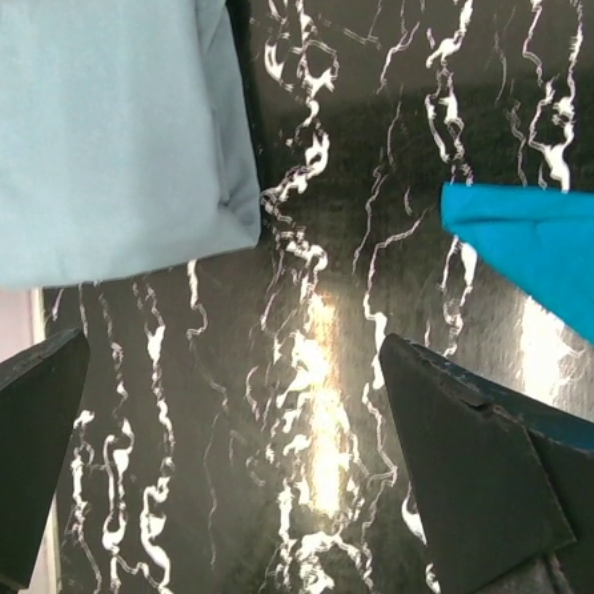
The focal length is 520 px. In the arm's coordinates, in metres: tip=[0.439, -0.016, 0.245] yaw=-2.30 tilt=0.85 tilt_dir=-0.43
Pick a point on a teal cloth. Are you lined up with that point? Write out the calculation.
Teal cloth: pixel (83, 97)
Spot straight below the gripper: (341, 289)
Error right in the image ≈ -0.169 m
Error up in the image ≈ 0.129 m
Image right, in the arm's axes = (cos(yaw), sin(yaw)) = (cos(-2.30), sin(-2.30)) = (-0.666, -0.746)
Image up, in the arm's axes = (-sin(yaw), cos(yaw)) = (0.746, -0.666)
Move = error right × image right + error up × image up = -0.169 × (-0.666, -0.746) + 0.129 × (0.746, -0.666) = (0.209, 0.040) m
Target = tip + move = (0.439, -0.016) + (0.209, 0.040) = (0.648, 0.024) m
Distance to move = √(0.209² + 0.040²) = 0.213 m
Lined up (within 0.02 m)? 0.213 ≥ 0.02, so no
